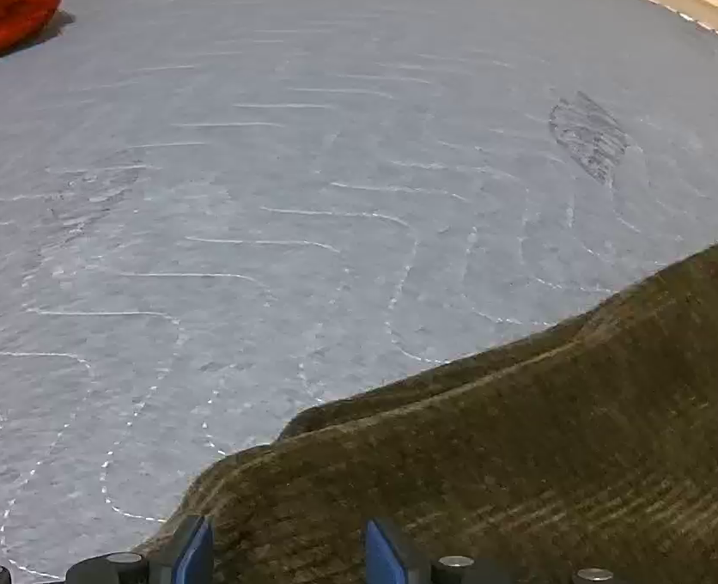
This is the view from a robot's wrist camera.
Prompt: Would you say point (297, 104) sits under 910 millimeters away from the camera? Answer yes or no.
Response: Yes

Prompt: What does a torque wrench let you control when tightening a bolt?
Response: How much turning force is applied

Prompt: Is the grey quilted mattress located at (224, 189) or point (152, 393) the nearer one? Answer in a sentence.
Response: Point (152, 393) is closest.

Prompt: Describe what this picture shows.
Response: A brown fabric item lies on a grey surface with pale stitching, with two blue-padded gripper fingers at the bottom edge and something red in the top left corner.

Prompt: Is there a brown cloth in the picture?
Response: Yes, at the lower right.

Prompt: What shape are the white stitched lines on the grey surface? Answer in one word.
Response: Wavy

